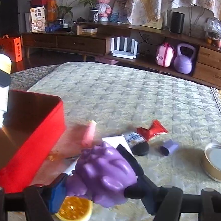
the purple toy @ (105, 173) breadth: 4 cm
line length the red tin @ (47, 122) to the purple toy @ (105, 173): 18 cm
